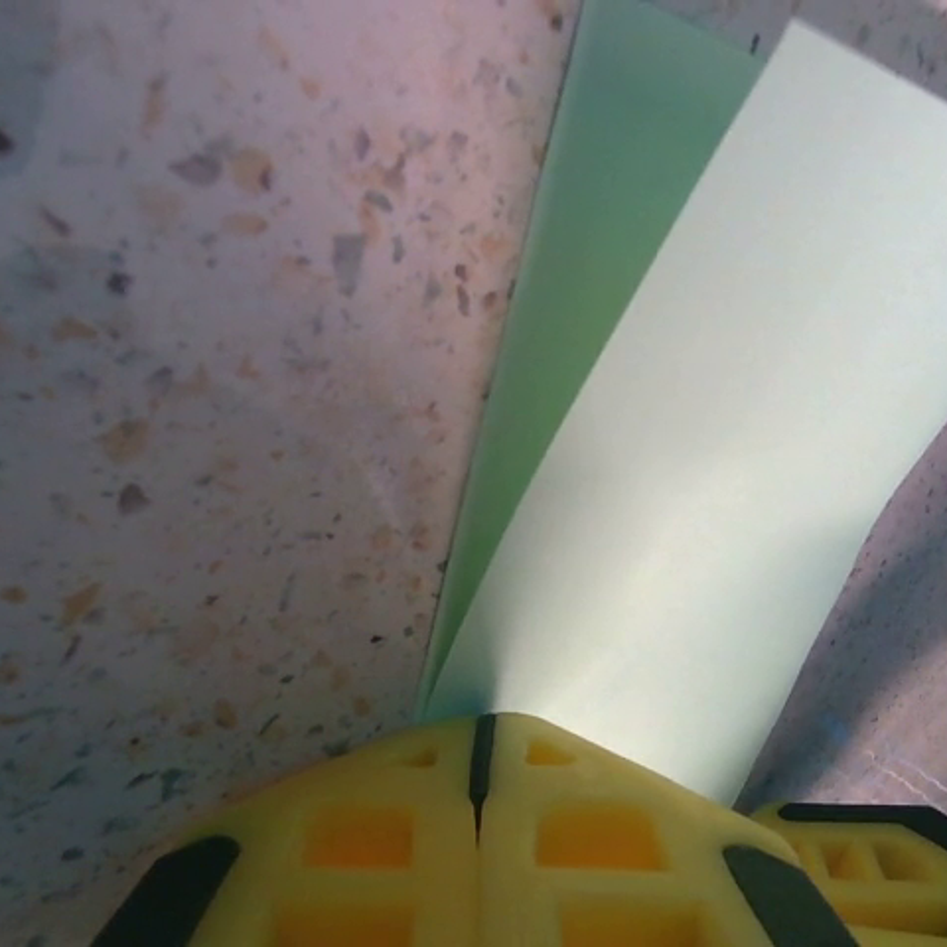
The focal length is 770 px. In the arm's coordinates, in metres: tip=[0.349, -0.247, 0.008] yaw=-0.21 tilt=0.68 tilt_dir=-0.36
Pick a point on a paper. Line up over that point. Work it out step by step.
Paper: at (744, 435)
Where the gripper would land: (470, 746)
Offset right in the image: about 0.045 m
Offset up in the image: about 0.029 m
Image right, in the arm's axes = (cos(yaw), sin(yaw)) = (cos(-0.21), sin(-0.21)) = (0.978, -0.208)
Image up, in the arm's axes = (-sin(yaw), cos(yaw)) = (0.208, 0.978)
Move = offset right * image right + offset up * image up = 0.045 * (0.978, -0.208) + 0.029 * (0.208, 0.978) = (0.050, 0.019) m
Goal = tip + move = (0.349, -0.247) + (0.050, 0.019) = (0.399, -0.228) m
Length of the move = sqrt(0.050^2 + 0.019^2) = 0.053 m
Lined up already (within 0.02 m)? 0.053 >= 0.02, so no
